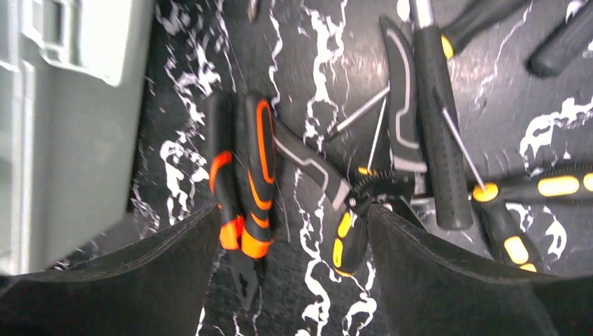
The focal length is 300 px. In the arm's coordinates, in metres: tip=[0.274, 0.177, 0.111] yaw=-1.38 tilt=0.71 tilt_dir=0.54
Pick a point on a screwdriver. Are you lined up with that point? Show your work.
Screwdriver: pixel (563, 185)
Going straight down, the gripper lands at: (322, 176)
Offset right in the picture ≈ 0.149 m
Offset up in the picture ≈ 0.003 m
Picture right, in the arm's axes = (cos(yaw), sin(yaw)) = (cos(-1.38), sin(-1.38)) = (0.190, -0.982)
Picture up, in the arm's axes = (-sin(yaw), cos(yaw)) = (0.982, 0.190)
Move = offset right × picture right + offset up × picture up = 0.149 × (0.190, -0.982) + 0.003 × (0.982, 0.190) = (0.031, -0.146) m
Target = tip + move = (0.274, 0.177) + (0.031, -0.146) = (0.305, 0.031) m
Distance to move = √(0.031² + (-0.146)²) = 0.149 m
Lined up (within 0.02 m)? 0.149 ≥ 0.02, so no
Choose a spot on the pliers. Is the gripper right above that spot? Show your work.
Pliers: pixel (245, 234)
Going straight down, the gripper lands at: (322, 176)
Offset right in the picture ≈ -0.063 m
Offset up in the picture ≈ -0.052 m
Picture right, in the arm's axes = (cos(yaw), sin(yaw)) = (cos(-1.38), sin(-1.38)) = (0.190, -0.982)
Picture up, in the arm's axes = (-sin(yaw), cos(yaw)) = (0.982, 0.190)
Move = offset right × picture right + offset up × picture up = -0.063 × (0.190, -0.982) + (-0.052) × (0.982, 0.190) = (-0.063, 0.052) m
Target = tip + move = (0.274, 0.177) + (-0.063, 0.052) = (0.211, 0.229) m
Distance to move = √((-0.063)² + 0.052²) = 0.082 m
Lined up (within 0.02 m)? 0.082 ≥ 0.02, so no
